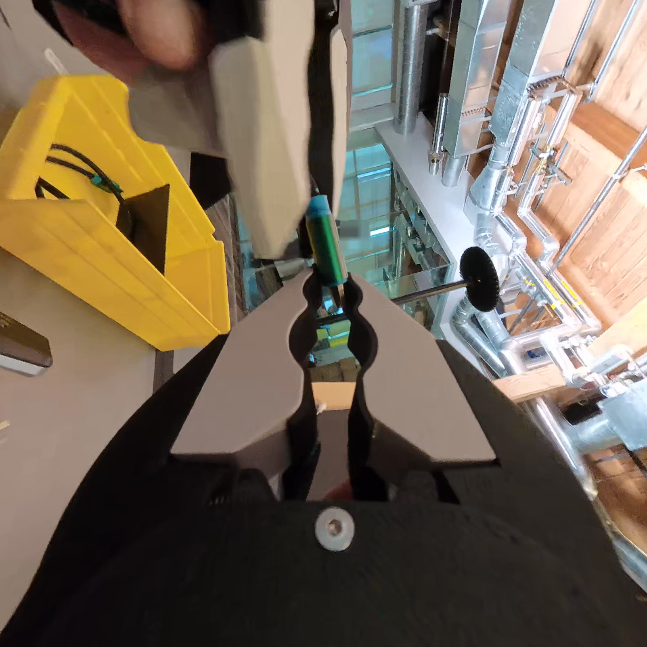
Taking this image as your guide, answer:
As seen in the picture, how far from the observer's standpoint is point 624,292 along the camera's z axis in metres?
2.677

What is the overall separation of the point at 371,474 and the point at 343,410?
9.7 cm

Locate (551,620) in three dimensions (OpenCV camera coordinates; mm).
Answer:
(29, 38, 43)

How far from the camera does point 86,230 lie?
0.276 meters

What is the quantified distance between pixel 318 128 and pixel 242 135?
0.052m

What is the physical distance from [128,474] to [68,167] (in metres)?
0.464

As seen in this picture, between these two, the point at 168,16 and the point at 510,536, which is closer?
the point at 510,536

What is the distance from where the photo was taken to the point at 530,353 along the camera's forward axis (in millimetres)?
3359

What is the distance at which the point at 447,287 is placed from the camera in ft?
6.239

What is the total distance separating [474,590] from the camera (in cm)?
4.5

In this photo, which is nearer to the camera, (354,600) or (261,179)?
(354,600)

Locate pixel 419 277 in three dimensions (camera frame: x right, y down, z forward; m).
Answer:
(1.130, -0.548, 3.710)

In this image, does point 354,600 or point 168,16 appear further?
point 168,16

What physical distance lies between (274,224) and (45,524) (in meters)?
0.328

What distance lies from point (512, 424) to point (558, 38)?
3.184 metres

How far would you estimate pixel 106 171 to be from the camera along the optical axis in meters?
0.426

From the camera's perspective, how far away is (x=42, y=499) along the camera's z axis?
276mm

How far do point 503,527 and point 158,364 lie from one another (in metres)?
0.511

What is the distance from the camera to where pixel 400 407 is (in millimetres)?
74

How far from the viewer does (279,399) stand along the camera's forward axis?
0.077 metres

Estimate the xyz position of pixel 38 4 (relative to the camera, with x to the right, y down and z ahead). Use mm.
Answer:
(-98, -110, 109)
